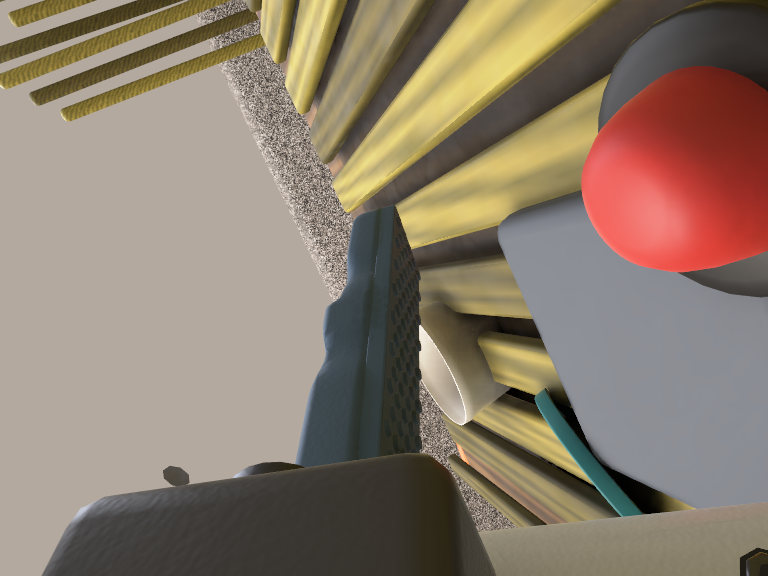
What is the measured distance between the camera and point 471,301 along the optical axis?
37.2cm

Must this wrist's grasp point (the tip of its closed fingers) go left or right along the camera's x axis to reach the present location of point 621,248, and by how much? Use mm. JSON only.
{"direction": "right", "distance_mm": 52}

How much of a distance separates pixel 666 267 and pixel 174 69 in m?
2.25

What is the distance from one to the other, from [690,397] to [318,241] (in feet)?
10.00

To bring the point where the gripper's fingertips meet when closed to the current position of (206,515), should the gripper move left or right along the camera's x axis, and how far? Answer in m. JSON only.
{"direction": "left", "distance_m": 0.019}

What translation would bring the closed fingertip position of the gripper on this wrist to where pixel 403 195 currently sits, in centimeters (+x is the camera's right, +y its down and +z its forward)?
(1.0, -6.9, 33.4)

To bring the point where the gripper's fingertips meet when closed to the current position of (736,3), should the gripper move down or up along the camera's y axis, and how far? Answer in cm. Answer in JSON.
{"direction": "up", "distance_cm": 4.4}

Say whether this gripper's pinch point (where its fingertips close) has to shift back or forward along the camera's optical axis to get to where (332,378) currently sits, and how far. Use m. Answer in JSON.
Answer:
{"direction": "back", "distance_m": 0.047}

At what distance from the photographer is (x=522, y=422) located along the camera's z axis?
0.39 metres

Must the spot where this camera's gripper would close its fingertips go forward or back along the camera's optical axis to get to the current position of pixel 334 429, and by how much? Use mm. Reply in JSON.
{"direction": "back", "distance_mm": 56}

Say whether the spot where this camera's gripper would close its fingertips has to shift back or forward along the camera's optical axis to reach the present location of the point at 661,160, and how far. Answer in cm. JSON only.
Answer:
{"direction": "back", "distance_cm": 2.7}

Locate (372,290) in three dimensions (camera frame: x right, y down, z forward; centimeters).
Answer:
(-0.2, 0.0, 10.5)

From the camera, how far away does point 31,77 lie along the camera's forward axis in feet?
5.93

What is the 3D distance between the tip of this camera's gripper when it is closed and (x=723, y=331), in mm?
100

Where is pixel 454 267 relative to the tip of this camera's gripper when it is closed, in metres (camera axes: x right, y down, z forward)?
(0.043, -0.002, 0.240)

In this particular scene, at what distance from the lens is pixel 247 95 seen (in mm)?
3083

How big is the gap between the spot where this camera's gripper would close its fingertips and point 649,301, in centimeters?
9.6

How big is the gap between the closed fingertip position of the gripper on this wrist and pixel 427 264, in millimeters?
361

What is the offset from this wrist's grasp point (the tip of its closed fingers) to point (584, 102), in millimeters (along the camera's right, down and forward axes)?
(65, -54, 54)

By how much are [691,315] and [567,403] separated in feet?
0.51
